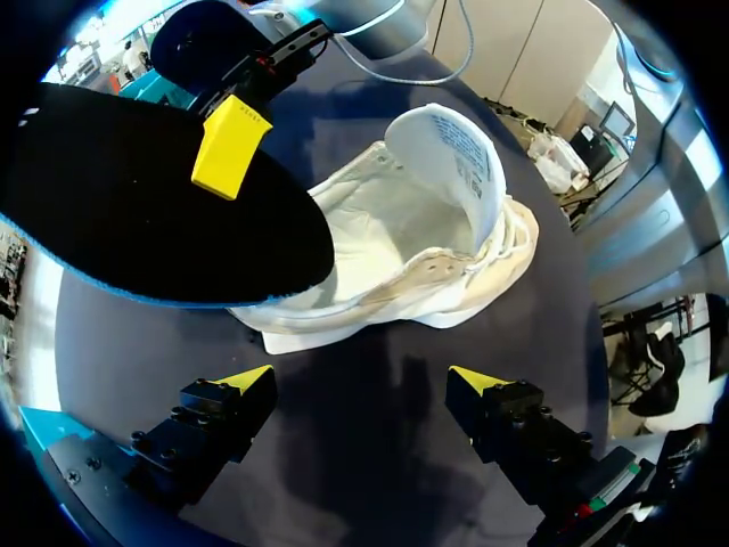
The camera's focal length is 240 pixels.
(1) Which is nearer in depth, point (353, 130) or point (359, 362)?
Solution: Point (359, 362).
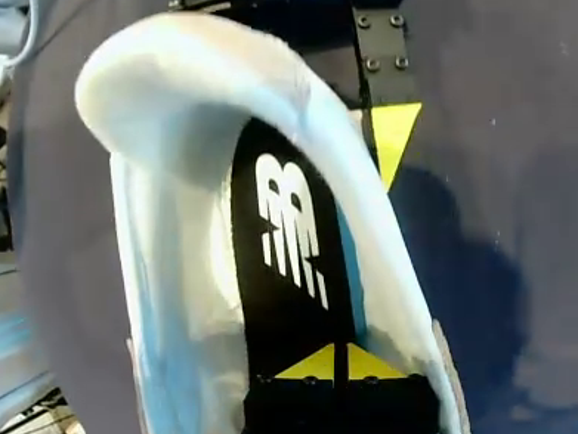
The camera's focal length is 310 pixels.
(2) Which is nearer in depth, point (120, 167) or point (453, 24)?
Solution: Point (120, 167).
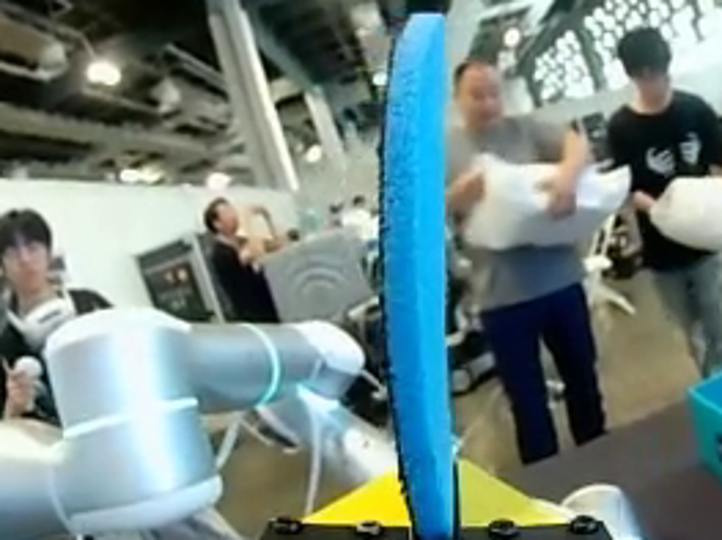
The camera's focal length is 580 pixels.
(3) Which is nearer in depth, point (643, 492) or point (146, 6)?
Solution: Point (643, 492).
